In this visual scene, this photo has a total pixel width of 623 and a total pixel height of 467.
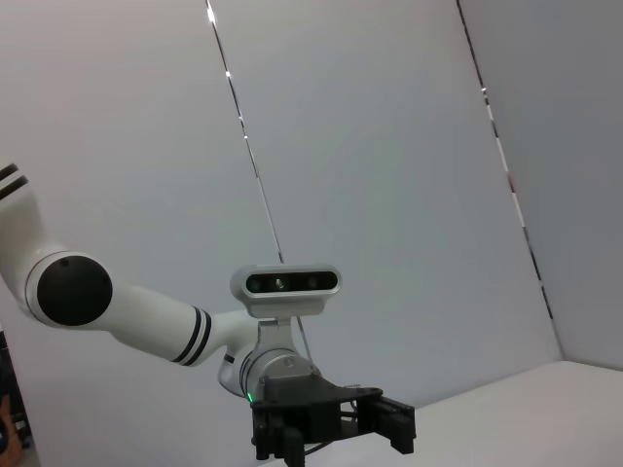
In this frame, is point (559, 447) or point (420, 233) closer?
point (559, 447)

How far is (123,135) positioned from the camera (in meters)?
0.86

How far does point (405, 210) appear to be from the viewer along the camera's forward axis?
0.94 metres

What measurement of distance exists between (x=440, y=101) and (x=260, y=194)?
1.077 ft

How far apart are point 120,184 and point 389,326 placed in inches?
18.13

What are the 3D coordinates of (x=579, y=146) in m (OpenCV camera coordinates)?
(0.347, -0.118, 0.789)

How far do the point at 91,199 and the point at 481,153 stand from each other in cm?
60.6

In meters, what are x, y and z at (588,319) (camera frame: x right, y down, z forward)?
(0.398, 0.125, 0.876)

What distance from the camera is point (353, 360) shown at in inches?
36.23

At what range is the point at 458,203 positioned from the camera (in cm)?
95.4

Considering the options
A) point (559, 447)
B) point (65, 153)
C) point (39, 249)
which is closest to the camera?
point (39, 249)

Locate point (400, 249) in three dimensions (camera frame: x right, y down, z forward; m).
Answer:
(0.131, 0.023, 0.937)

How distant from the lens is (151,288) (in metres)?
0.86

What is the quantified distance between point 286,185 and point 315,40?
0.23m

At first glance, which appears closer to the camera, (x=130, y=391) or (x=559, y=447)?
(x=559, y=447)

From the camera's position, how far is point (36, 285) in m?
0.46

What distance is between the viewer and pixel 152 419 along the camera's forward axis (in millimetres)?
856

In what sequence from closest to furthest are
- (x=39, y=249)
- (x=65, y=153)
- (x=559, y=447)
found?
(x=39, y=249)
(x=559, y=447)
(x=65, y=153)

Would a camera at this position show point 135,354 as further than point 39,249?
Yes

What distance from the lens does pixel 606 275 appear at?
811 mm

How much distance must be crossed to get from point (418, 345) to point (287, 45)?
0.51 metres

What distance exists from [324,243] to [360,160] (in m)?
0.14

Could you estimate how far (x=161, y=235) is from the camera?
0.87 m
